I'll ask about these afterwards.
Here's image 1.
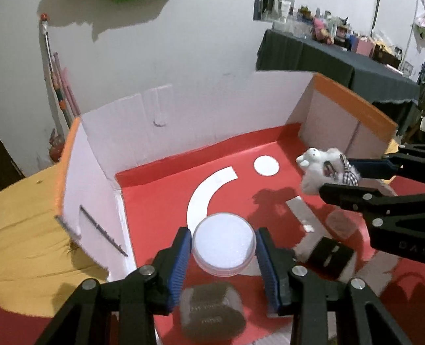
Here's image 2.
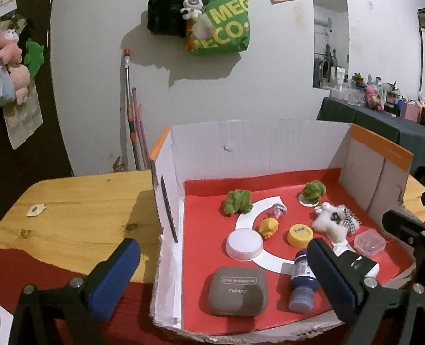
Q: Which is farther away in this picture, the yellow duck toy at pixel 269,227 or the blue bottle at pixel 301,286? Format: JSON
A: {"estimate": "yellow duck toy"}
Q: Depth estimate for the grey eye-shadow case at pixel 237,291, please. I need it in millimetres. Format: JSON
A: {"estimate_mm": 132}
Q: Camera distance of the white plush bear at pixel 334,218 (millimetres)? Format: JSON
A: {"estimate_mm": 208}
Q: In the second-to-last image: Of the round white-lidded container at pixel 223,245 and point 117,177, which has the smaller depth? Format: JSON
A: {"estimate": "round white-lidded container at pixel 223,245"}
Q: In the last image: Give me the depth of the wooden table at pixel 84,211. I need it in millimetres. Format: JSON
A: {"estimate_mm": 273}
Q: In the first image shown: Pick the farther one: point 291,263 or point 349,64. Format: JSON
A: {"estimate": "point 349,64"}
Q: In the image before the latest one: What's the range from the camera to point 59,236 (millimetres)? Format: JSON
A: {"estimate_mm": 186}
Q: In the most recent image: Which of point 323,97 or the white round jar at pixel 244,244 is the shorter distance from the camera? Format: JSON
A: {"estimate": "white round jar at pixel 244,244"}
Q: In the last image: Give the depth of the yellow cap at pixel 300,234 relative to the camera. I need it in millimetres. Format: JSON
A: {"estimate_mm": 195}
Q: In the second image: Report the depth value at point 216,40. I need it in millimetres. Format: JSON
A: {"estimate_mm": 816}
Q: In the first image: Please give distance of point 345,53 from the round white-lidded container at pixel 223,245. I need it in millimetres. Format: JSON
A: {"estimate_mm": 1210}
